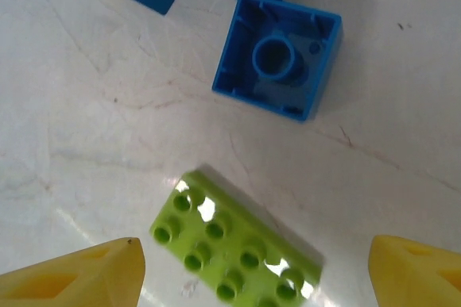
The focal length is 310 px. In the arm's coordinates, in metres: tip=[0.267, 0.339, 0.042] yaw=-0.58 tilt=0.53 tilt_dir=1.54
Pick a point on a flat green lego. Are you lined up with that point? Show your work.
Flat green lego: pixel (238, 258)
Spot straight below the gripper: (273, 230)
Gap right in the picture ≈ -0.011 m
Gap up in the picture ≈ -0.009 m
Picture right, in the arm's axes = (cos(yaw), sin(yaw)) = (cos(-0.58), sin(-0.58)) = (0.836, -0.548)
Picture up, in the arm's axes = (-sin(yaw), cos(yaw)) = (0.548, 0.836)
Move = gap right * picture right + gap up * picture up = -0.011 * (0.836, -0.548) + (-0.009) * (0.548, 0.836) = (-0.014, -0.001) m
Target = tip + move = (0.267, 0.339) + (-0.014, -0.001) = (0.253, 0.338) m
Length of the move = sqrt((-0.014)^2 + (-0.001)^2) = 0.014 m
Lined up (within 0.02 m)? 0.014 < 0.02, so yes
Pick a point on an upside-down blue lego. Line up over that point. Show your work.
Upside-down blue lego: pixel (278, 55)
Spot straight below the gripper: (273, 230)
Gap right in the picture ≈ 0.004 m
Gap up in the picture ≈ 0.062 m
Picture right, in the arm's axes = (cos(yaw), sin(yaw)) = (cos(-0.58), sin(-0.58)) = (0.836, -0.548)
Picture up, in the arm's axes = (-sin(yaw), cos(yaw)) = (0.548, 0.836)
Move = gap right * picture right + gap up * picture up = 0.004 * (0.836, -0.548) + 0.062 * (0.548, 0.836) = (0.037, 0.050) m
Target = tip + move = (0.267, 0.339) + (0.037, 0.050) = (0.304, 0.389) m
Length of the move = sqrt(0.037^2 + 0.050^2) = 0.062 m
Already lined up (within 0.02 m)? 0.062 >= 0.02, so no
